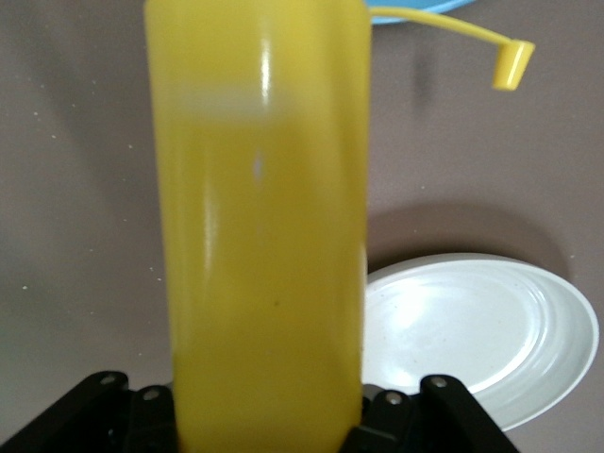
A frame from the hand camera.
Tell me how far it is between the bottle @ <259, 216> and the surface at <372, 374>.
24.4 centimeters
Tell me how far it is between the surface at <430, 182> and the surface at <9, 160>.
21.7 centimeters
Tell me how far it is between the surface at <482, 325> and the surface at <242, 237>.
23.2 centimeters
